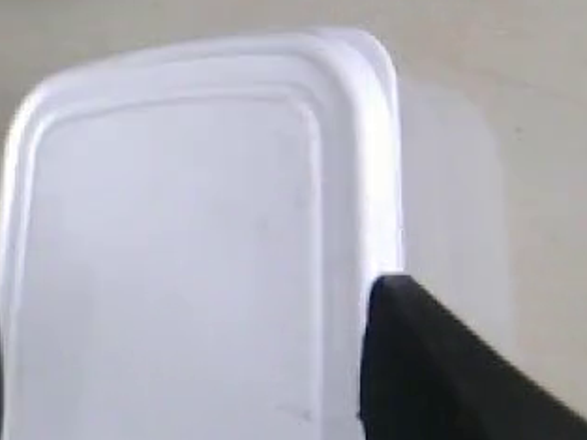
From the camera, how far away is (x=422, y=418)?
0.093 meters

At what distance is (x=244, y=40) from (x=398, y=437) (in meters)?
0.126

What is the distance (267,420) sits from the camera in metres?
0.198

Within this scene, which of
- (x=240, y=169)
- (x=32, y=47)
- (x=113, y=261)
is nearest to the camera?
(x=240, y=169)

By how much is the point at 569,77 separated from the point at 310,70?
2.60 inches

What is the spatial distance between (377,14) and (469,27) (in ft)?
0.095

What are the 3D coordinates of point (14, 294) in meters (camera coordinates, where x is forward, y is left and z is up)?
(0.256, 0.078, -0.021)

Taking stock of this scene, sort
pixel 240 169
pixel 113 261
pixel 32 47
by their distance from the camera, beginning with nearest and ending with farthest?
pixel 240 169, pixel 113 261, pixel 32 47

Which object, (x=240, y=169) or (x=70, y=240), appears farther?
(x=70, y=240)

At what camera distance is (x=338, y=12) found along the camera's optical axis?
265 millimetres

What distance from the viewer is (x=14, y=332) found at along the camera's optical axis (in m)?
0.255

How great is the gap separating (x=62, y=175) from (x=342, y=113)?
3.70 inches

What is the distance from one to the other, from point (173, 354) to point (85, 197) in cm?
5.1

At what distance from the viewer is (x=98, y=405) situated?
0.232 m

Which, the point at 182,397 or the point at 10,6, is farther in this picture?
the point at 10,6

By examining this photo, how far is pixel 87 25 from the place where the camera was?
0.344 m

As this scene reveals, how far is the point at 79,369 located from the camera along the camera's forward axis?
23.7 cm

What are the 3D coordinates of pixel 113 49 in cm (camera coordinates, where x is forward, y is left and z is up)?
(33.2, 6.6, 6.2)

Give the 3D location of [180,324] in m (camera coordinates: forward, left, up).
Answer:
(0.215, 0.026, -0.024)

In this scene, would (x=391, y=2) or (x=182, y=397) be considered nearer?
(x=182, y=397)

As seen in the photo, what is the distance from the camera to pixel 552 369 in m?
0.223

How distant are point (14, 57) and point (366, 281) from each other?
0.812 feet

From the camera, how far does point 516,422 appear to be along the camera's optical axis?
8.8cm
